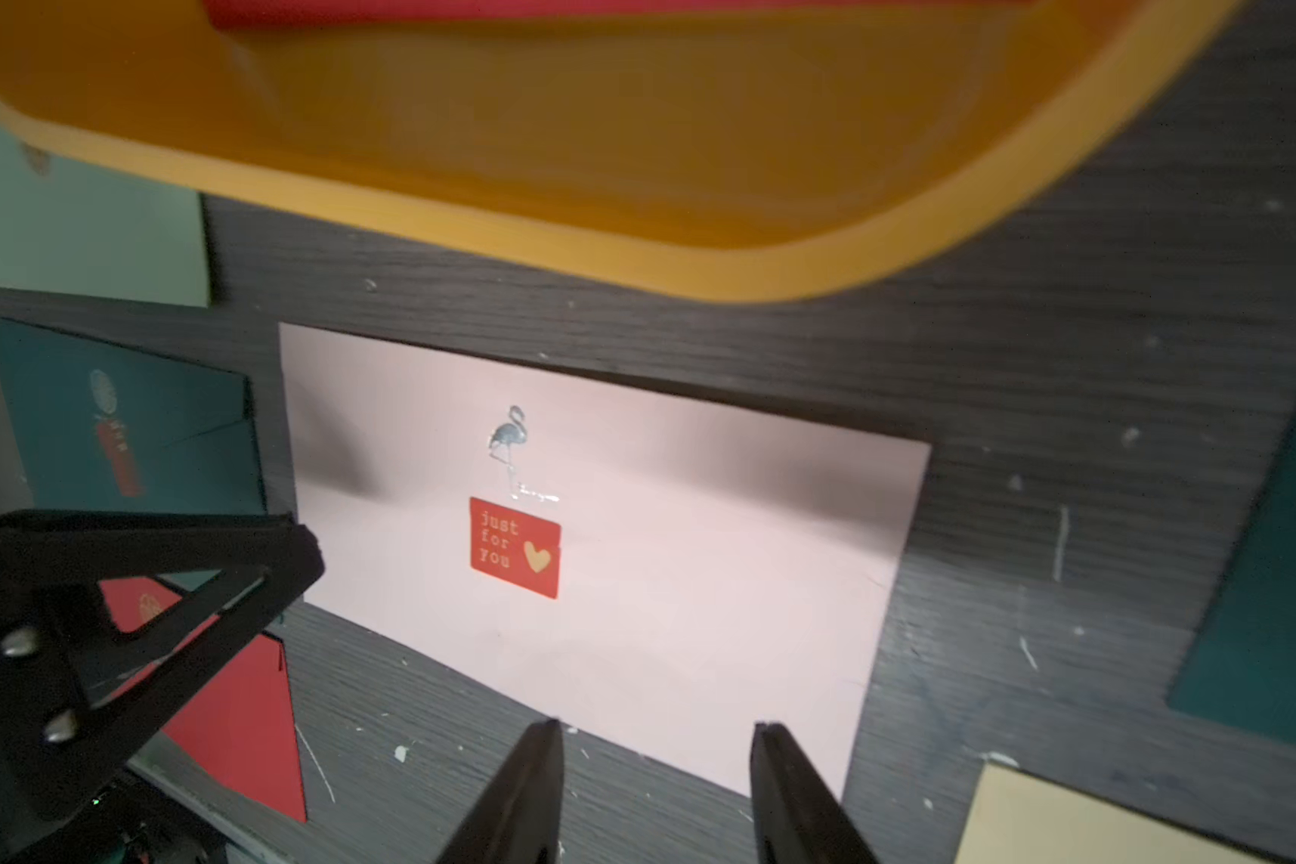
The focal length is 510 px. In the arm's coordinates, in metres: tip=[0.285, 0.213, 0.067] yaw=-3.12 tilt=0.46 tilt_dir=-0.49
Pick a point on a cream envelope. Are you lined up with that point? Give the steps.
Cream envelope: pixel (728, 518)
Where the gripper would land: (752, 600)
Error right in the image ≈ -0.008 m
Error up in the image ≈ 0.022 m
Image right, in the arm's axes = (cos(yaw), sin(yaw)) = (cos(-3.12), sin(-3.12)) = (-1.000, -0.022)
Image up, in the arm's axes = (-sin(yaw), cos(yaw)) = (0.022, -1.000)
Move = error right * image right + error up * image up = -0.008 * (-1.000, -0.022) + 0.022 * (0.022, -1.000) = (0.008, -0.022) m
Goal = tip + move = (0.285, 0.213) + (0.008, -0.022) = (0.293, 0.191) m
Distance to move = sqrt(0.008^2 + (-0.022)^2) = 0.023 m
Lined up (within 0.02 m)? 0.023 >= 0.02, so no
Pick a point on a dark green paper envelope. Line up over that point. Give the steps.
Dark green paper envelope: pixel (1273, 663)
Where the gripper would land: (752, 600)
Error right in the image ≈ 0.107 m
Error up in the image ≈ 0.010 m, after correcting for the viewing angle (in raw pixels, the point is below the landing spot)
Image right, in the arm's axes = (cos(yaw), sin(yaw)) = (cos(-3.12), sin(-3.12)) = (-1.000, -0.022)
Image up, in the arm's axes = (-sin(yaw), cos(yaw)) = (0.022, -1.000)
Move = error right * image right + error up * image up = 0.107 * (-1.000, -0.022) + 0.010 * (0.022, -1.000) = (-0.107, -0.012) m
Goal = tip + move = (0.285, 0.213) + (-0.107, -0.012) = (0.178, 0.201) m
Distance to move = sqrt((-0.107)^2 + (-0.012)^2) = 0.108 m
Lined up before moving (within 0.02 m)? 0.108 >= 0.02, so no
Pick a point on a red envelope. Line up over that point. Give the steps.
Red envelope: pixel (230, 729)
Where the gripper would land: (752, 600)
Error right in the image ≈ -0.296 m
Error up in the image ≈ -0.139 m
Image right, in the arm's axes = (cos(yaw), sin(yaw)) = (cos(-3.12), sin(-3.12)) = (-1.000, -0.022)
Image up, in the arm's axes = (-sin(yaw), cos(yaw)) = (0.022, -1.000)
Move = error right * image right + error up * image up = -0.296 * (-1.000, -0.022) + (-0.139) * (0.022, -1.000) = (0.293, 0.146) m
Goal = tip + move = (0.285, 0.213) + (0.293, 0.146) = (0.578, 0.359) m
Distance to move = sqrt(0.293^2 + 0.146^2) = 0.327 m
Lined up before moving (within 0.02 m)? 0.327 >= 0.02, so no
